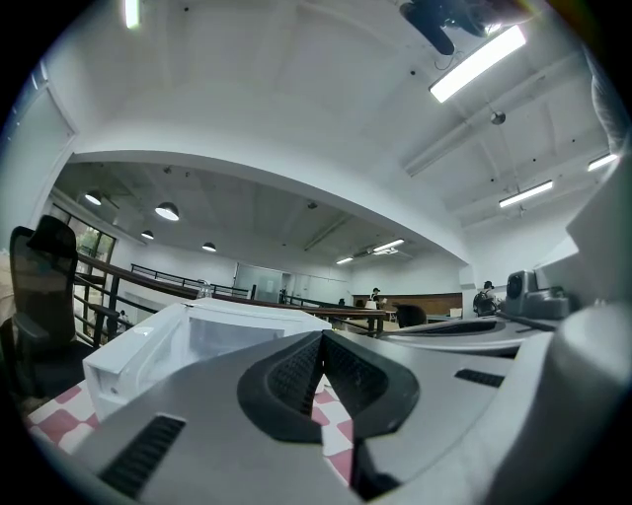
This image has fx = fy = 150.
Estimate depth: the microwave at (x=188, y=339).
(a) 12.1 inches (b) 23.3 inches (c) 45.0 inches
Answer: a
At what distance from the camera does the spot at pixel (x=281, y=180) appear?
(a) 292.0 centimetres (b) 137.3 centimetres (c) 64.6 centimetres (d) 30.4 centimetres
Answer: b
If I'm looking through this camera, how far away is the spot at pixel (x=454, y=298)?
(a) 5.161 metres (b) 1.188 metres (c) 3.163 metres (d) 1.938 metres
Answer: c
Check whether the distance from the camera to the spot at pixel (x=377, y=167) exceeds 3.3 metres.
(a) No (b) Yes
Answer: a
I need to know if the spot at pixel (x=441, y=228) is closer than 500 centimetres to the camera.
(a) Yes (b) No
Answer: a
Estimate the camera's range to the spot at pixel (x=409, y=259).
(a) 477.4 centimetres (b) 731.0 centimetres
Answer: a
